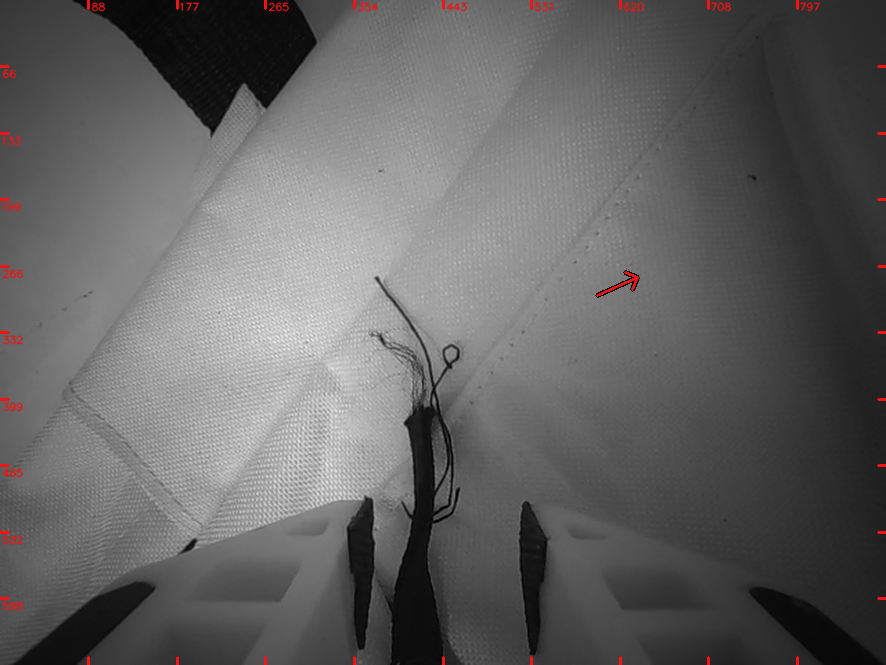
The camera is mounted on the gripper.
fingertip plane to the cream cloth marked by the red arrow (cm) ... 4.1
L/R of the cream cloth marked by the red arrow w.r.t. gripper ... right
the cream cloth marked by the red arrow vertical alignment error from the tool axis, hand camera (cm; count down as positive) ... -3.0
